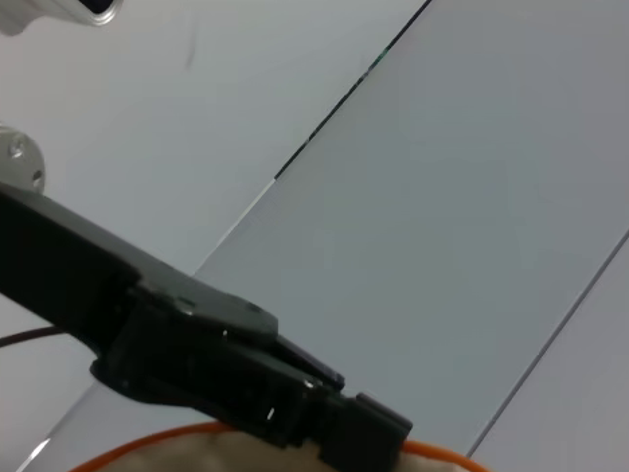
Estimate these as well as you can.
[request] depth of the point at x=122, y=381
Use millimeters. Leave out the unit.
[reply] 198
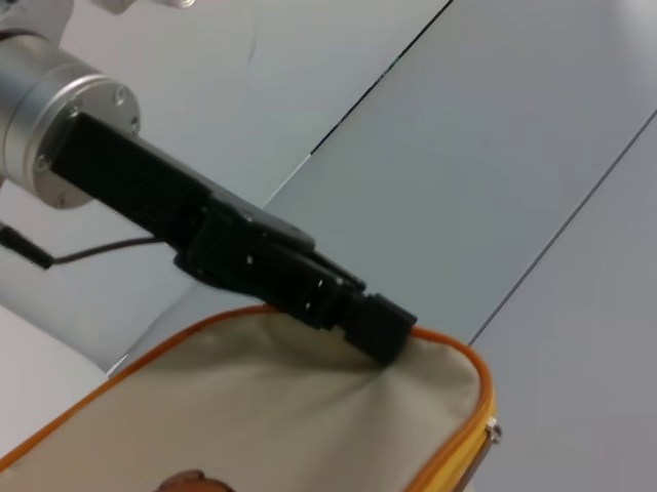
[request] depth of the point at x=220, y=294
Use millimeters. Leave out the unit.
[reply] 825
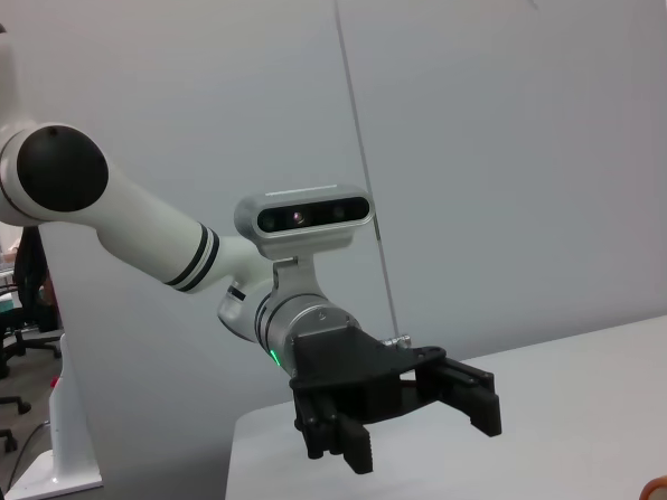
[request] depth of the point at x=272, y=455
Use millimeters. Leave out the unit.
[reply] 675
